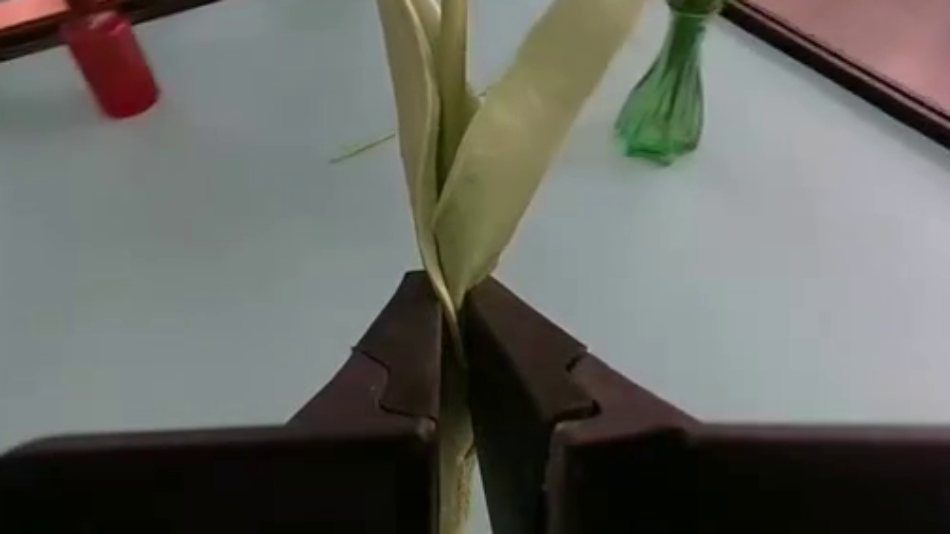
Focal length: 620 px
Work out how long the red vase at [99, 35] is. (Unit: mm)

99 mm

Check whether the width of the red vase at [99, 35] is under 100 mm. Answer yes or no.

Yes

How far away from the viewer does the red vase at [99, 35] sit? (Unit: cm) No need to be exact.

52 cm

